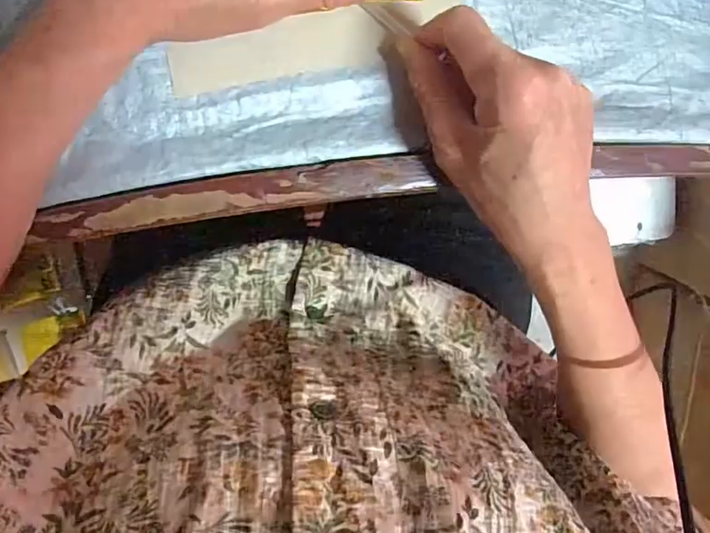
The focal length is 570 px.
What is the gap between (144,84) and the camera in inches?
10.87

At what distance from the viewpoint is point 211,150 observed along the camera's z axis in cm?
28.5

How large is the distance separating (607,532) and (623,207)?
85.3 cm

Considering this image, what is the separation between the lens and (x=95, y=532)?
0.176m

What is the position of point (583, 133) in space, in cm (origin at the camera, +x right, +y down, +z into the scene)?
(11.4, -6.7, 25.9)

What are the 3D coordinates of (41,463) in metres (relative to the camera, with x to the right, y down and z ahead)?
(-0.126, 0.079, 0.195)

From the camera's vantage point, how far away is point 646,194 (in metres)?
0.967

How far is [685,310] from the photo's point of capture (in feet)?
3.178

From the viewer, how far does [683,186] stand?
0.953 m

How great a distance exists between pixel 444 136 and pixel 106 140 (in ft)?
0.572

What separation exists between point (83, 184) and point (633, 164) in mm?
321

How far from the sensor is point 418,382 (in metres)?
0.305

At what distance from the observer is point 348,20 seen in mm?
289

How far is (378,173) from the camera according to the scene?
300 millimetres

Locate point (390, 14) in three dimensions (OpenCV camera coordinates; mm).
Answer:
(23, -136, 285)
